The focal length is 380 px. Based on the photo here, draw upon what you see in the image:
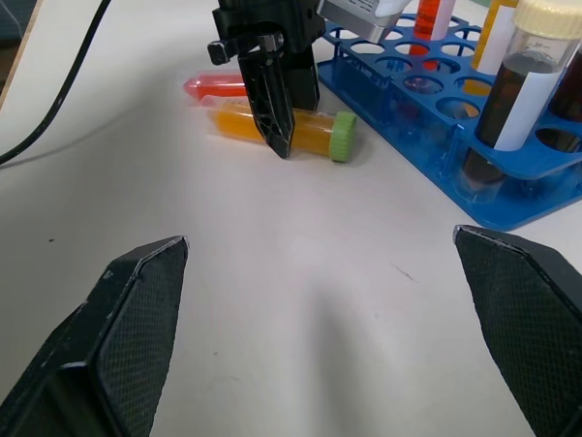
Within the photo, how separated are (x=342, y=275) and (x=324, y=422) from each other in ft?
0.247

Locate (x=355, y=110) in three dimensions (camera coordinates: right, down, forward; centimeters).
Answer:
(5.4, -9.0, 32.1)

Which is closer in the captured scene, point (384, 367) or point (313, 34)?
point (384, 367)

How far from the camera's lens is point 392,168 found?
280 millimetres

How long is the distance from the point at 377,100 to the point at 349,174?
2.72 inches

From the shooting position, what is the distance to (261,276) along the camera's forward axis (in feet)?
0.664

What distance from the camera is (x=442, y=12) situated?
0.321 meters

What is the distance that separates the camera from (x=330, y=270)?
0.207 meters

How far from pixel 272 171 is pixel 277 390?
0.151 m

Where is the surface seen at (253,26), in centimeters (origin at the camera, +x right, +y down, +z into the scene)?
(-2.2, -11.3, 22.5)

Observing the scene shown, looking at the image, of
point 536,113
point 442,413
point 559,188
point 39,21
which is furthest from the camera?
point 39,21

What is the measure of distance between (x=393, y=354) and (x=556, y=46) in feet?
0.529

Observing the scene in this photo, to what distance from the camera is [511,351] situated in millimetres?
77

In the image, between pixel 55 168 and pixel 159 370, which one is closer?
pixel 159 370

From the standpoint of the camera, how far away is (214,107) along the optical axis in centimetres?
29.9

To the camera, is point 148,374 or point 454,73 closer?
point 148,374

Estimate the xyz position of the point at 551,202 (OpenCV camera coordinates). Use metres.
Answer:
(0.168, -0.010, 0.246)

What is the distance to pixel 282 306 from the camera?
0.190m

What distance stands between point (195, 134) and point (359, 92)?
0.137 meters

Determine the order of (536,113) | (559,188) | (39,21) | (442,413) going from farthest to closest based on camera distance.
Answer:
(39,21), (559,188), (536,113), (442,413)

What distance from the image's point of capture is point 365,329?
182 millimetres

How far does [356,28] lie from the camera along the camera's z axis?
228 mm
